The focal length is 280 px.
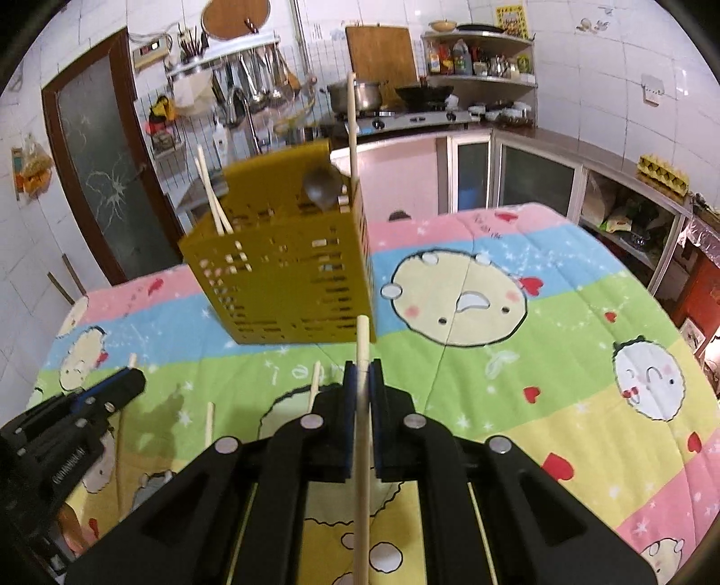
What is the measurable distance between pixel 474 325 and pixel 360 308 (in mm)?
105

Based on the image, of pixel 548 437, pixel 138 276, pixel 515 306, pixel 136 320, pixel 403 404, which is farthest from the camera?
pixel 138 276

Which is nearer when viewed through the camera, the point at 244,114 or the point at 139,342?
the point at 139,342

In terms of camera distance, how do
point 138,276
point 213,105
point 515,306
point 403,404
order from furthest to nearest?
point 138,276 → point 213,105 → point 515,306 → point 403,404

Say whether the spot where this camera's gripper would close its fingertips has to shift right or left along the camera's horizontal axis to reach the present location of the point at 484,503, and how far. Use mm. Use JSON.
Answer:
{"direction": "right", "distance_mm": 30}

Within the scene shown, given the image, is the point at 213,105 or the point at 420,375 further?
the point at 213,105

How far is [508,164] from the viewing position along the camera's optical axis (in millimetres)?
1201

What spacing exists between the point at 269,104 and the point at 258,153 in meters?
0.272

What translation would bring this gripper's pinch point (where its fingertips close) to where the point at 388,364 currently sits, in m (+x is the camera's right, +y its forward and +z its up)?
(0.022, 0.100, -0.022)

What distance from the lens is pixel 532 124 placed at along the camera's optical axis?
130.8cm

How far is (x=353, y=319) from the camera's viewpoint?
23.8 cm

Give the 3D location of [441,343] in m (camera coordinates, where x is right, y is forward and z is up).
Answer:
(0.070, 0.232, -0.042)

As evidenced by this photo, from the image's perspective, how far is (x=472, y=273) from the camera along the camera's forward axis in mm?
287

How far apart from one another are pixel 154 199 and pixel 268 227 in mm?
1535

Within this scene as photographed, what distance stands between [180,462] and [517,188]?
161.5 cm

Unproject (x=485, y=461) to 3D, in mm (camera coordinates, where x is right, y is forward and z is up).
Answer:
(33, 58, -44)

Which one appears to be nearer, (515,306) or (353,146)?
(353,146)

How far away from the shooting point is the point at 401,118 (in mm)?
1039

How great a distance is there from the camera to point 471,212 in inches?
15.67

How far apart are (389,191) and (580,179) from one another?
0.901 metres

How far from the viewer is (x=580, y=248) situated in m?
0.276

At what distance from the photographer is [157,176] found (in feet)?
3.605

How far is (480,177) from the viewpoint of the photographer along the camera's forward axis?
1326 millimetres

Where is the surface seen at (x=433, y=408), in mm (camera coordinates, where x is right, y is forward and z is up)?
(54, 190, -84)

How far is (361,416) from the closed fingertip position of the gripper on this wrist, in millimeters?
26

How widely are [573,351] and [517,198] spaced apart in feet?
4.538

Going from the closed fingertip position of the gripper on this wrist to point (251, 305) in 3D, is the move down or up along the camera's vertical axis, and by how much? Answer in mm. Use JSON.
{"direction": "up", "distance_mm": 28}
